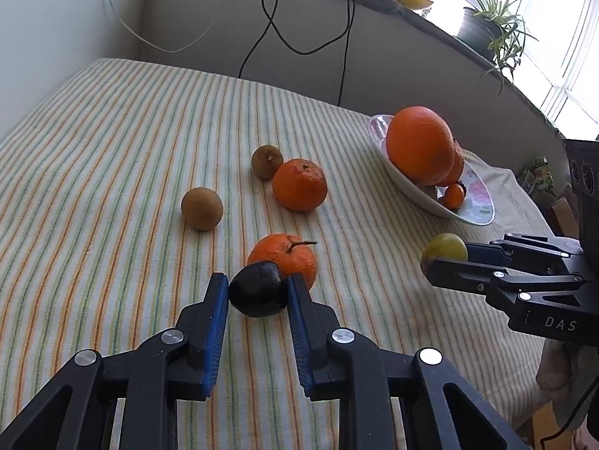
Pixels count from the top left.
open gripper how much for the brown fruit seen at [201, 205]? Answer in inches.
1.0 in wide.
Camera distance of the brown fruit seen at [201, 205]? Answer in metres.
It's about 0.167 m away.
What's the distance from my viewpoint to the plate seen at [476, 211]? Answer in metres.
Its depth is about 0.252 m.
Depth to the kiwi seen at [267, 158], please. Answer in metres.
Close to 0.218 m.
